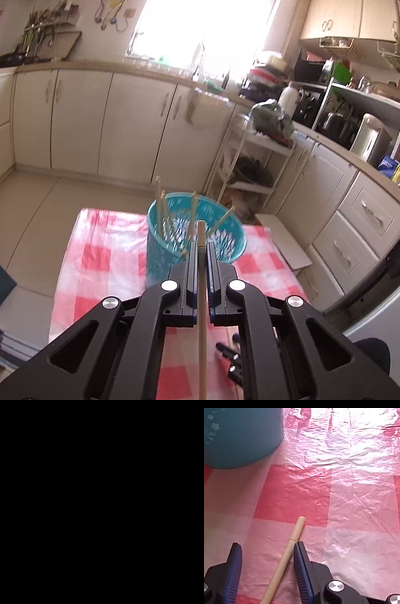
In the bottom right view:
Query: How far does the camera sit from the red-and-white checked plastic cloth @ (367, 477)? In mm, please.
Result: It's about 166 mm away.
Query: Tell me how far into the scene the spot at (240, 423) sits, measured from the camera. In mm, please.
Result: It's roughly 141 mm from the lens.
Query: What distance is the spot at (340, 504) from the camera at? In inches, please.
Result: The depth is 6.0 in.
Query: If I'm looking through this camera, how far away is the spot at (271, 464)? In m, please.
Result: Maybe 0.179 m.
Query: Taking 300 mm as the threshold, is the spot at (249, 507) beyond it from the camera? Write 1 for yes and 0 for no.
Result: 0
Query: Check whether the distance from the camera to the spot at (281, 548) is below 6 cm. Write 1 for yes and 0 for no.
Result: 0
